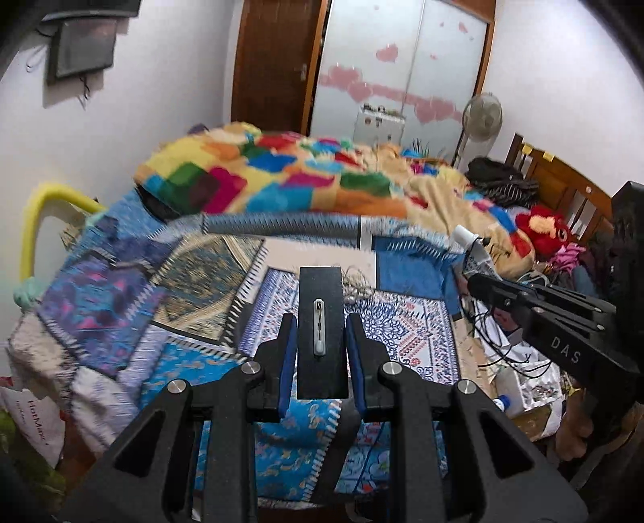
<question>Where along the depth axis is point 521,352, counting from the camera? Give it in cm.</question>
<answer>40</answer>
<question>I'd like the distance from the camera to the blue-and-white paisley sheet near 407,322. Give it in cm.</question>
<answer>35</answer>
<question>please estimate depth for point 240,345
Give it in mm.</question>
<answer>287</answer>
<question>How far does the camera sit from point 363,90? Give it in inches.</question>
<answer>64</answer>
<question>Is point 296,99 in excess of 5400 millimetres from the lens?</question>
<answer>Nope</answer>
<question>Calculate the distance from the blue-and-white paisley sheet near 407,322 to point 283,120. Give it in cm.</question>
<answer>257</answer>
